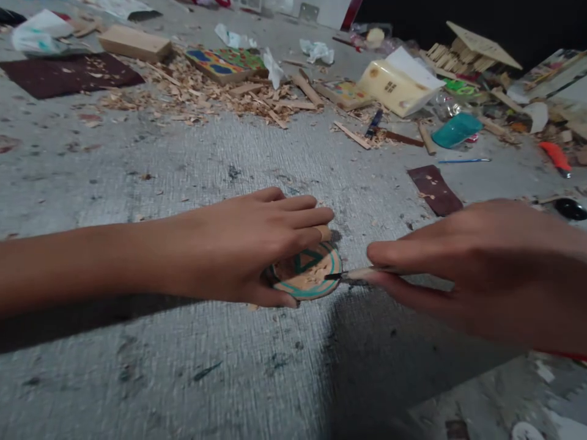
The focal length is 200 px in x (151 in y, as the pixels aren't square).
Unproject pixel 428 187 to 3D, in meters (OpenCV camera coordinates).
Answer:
(0.217, -0.069, 0.300)

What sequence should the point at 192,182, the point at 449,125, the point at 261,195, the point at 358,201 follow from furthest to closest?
the point at 449,125
the point at 358,201
the point at 192,182
the point at 261,195

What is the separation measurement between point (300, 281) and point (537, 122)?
2.838ft

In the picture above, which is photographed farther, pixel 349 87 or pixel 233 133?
pixel 349 87

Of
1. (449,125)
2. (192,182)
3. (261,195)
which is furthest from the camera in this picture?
(449,125)

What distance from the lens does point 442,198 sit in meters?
0.29

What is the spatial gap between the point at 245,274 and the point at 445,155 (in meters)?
0.46

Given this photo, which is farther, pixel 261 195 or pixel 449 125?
pixel 449 125

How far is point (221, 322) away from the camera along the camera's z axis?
0.17 m

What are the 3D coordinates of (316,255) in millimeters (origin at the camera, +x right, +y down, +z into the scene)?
(24, 47, 195)

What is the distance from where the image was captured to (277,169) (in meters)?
0.26

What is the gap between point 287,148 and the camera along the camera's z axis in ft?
0.92

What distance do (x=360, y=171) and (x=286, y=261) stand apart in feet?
0.69

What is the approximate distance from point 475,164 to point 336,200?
36.2 centimetres

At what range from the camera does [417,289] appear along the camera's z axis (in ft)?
0.37

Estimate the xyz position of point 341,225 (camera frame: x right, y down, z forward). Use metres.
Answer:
(0.059, 0.009, 0.237)

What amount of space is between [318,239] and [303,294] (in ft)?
0.24

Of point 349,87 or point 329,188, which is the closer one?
point 329,188

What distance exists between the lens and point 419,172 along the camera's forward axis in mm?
314

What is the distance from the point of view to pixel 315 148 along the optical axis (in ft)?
0.96

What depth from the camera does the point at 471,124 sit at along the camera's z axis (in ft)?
1.09

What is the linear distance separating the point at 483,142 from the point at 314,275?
0.58 meters

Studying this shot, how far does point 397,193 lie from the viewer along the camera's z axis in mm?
286
